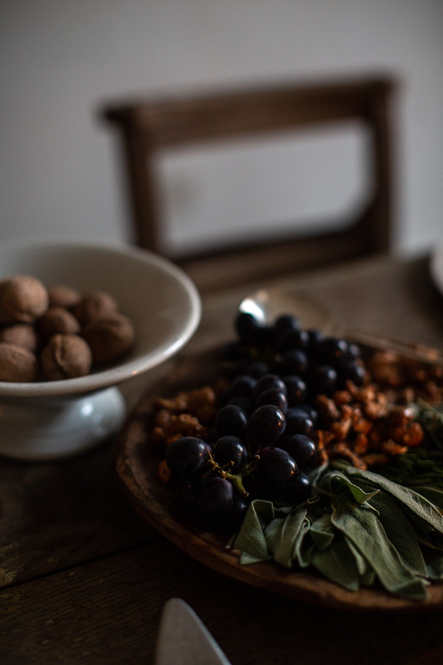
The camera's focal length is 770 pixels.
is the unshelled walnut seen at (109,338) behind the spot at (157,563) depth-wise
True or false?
True.

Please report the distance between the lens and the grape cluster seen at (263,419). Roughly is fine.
0.41 meters.

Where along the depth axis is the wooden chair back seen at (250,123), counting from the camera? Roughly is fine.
1.10 meters.

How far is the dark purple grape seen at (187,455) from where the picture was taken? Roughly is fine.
0.39 meters.

